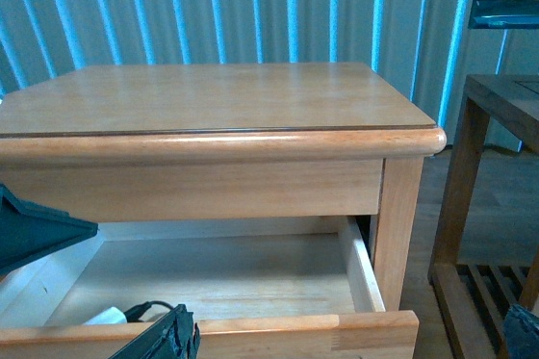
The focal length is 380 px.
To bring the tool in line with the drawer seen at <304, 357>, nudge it left.
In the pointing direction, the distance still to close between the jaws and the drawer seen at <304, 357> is 12 cm.
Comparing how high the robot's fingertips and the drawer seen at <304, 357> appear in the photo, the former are higher.
